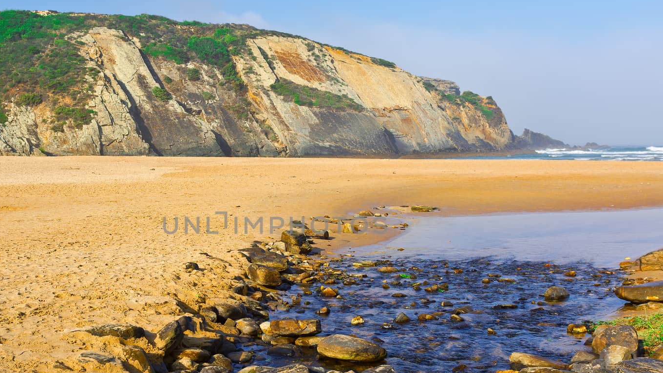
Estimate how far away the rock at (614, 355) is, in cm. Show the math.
Edges: (602, 364), (629, 349)
Physical size ≈ 32.7 cm
Size in pixels = √((629 - 602)² + (364 - 349)²) = 31 px
Focal length ≈ 530 px
Distance from the camera = focal length · physical size / size in pixels = 530 · 32.7 / 31 = 559.1 cm
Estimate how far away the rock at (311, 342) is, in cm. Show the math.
Edges: (295, 339), (322, 339)
Physical size ≈ 32.6 cm
Size in pixels = 322 - 295 = 27 px
Distance from the camera = focal length · physical size / size in pixels = 530 · 32.6 / 27 = 639.9 cm
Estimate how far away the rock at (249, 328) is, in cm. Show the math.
Edges: (235, 326), (259, 326)
Physical size ≈ 31.5 cm
Size in pixels = 259 - 235 = 24 px
Distance from the camera = focal length · physical size / size in pixels = 530 · 31.5 / 24 = 695.6 cm
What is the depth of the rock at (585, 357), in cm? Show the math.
Edges: (570, 358), (597, 356)
Physical size ≈ 29.4 cm
Size in pixels = √((597 - 570)² + (358 - 356)²) = 27 px
Distance from the camera = focal length · physical size / size in pixels = 530 · 29.4 / 27 = 577.1 cm
